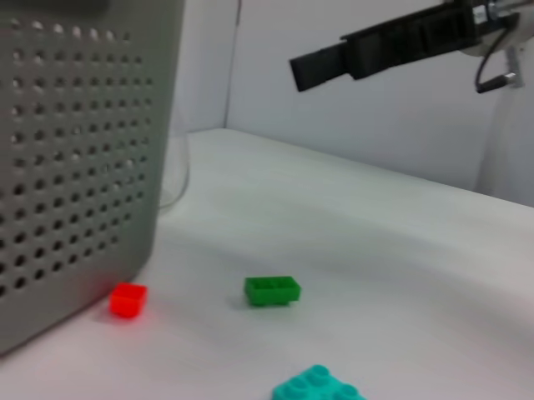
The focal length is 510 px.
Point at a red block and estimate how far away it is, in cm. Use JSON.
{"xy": [128, 301], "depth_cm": 26.6}
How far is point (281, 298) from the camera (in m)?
0.306
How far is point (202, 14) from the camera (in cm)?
70.8
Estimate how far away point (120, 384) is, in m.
0.223
